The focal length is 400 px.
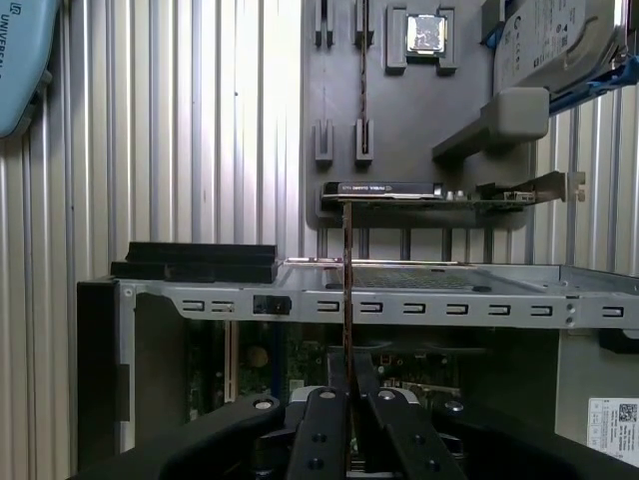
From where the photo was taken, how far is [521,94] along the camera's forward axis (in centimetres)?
22.6

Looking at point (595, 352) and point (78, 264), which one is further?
point (78, 264)

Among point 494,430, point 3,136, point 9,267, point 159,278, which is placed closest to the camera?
point 494,430

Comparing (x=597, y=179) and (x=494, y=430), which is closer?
(x=494, y=430)

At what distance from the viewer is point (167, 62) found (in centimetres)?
35.9

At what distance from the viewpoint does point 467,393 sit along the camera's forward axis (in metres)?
0.348

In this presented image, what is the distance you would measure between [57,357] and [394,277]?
1.075 feet

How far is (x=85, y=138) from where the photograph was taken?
0.361 m

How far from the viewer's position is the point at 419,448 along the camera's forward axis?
0.085 m

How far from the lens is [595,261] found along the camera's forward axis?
1.218 feet

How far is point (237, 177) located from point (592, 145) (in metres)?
0.334

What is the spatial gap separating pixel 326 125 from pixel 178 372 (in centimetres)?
25.4

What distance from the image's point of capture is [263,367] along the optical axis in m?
0.360

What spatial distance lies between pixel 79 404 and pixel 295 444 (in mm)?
173

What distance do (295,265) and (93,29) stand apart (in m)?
0.286

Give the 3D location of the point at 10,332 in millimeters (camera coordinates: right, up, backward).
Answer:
(-293, -83, -369)

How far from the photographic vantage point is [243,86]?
36.0 cm

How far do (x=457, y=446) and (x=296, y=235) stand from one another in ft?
0.915

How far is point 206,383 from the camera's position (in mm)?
361

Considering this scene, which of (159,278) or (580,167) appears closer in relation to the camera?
(159,278)

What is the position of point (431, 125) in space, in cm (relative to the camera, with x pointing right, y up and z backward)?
(10.2, 10.8, -36.0)

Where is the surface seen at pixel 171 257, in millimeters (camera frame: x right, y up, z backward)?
(-86, -8, -228)

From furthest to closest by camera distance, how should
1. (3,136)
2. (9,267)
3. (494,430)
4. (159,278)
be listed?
(9,267)
(3,136)
(159,278)
(494,430)
